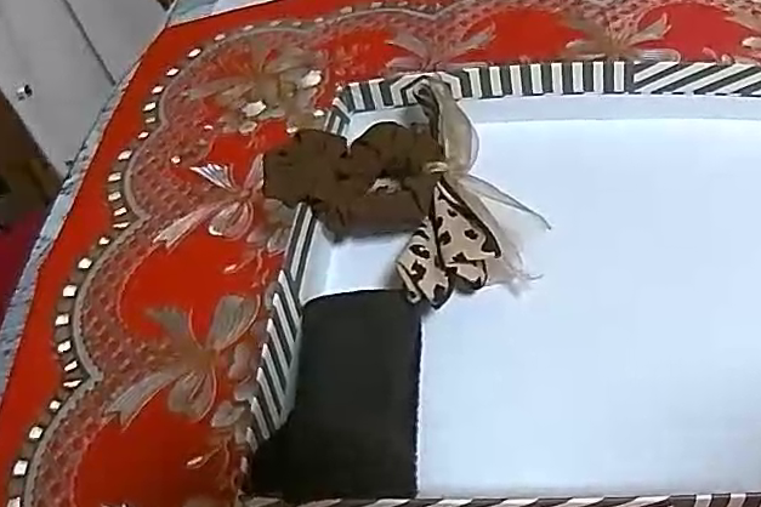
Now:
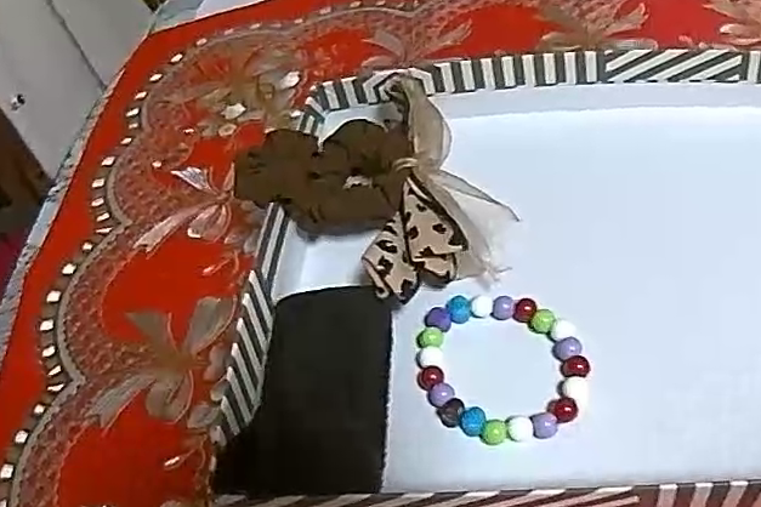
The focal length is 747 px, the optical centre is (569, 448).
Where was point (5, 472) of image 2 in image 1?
[19, 468]
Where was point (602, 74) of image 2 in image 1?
[629, 84]
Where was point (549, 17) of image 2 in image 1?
[573, 24]
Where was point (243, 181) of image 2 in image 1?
[272, 180]
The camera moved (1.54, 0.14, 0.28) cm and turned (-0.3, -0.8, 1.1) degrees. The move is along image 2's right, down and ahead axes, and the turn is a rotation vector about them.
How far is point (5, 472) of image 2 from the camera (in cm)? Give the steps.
Match in image 1: (19, 468)
Lens distortion: too large to triangulate
Depth ≈ 28.6 cm
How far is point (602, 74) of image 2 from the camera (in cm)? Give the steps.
Match in image 1: (629, 84)
Lens distortion: too large to triangulate
Depth ≈ 33.8 cm
